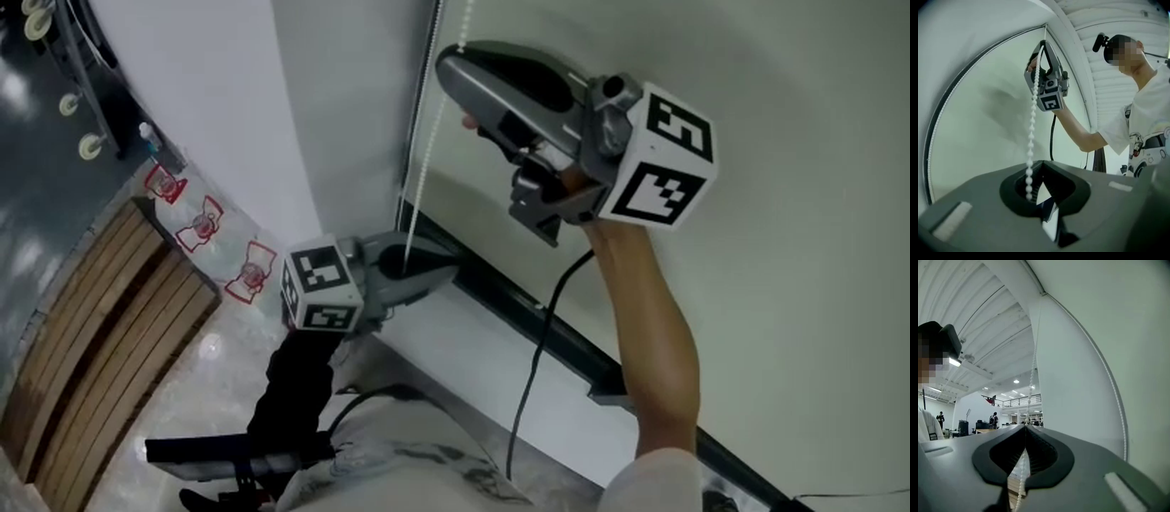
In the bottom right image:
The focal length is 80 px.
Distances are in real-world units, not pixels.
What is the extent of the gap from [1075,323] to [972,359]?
5.327 ft

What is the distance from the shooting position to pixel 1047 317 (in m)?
0.372

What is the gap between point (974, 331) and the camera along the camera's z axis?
0.947 m

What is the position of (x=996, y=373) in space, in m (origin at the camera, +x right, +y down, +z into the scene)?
(-1.344, -0.364, 2.097)

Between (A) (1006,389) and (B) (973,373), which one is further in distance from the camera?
(A) (1006,389)

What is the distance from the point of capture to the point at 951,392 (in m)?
2.620

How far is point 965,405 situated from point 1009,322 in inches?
174.41

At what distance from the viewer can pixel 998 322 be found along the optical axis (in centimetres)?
97.1

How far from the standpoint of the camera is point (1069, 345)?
0.884 ft

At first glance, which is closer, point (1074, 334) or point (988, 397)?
point (1074, 334)

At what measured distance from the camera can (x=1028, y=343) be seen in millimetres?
1473

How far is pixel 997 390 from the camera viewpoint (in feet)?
12.950

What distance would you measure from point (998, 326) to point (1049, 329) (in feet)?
4.023

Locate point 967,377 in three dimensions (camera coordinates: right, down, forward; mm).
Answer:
(-2485, -296, 2003)

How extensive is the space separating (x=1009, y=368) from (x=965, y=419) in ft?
12.450

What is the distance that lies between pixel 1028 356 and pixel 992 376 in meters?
1.281

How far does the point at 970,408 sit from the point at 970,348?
11.931 feet

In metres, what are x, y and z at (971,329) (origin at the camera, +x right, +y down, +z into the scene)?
(-1.154, -0.963, 0.883)

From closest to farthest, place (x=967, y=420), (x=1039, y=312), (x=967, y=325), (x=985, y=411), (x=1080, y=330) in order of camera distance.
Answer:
(x=1080, y=330) → (x=1039, y=312) → (x=967, y=325) → (x=967, y=420) → (x=985, y=411)

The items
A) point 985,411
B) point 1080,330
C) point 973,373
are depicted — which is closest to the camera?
point 1080,330

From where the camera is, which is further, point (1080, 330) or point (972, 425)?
point (972, 425)

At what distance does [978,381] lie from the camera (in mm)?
2321

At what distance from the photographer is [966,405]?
9.905 feet
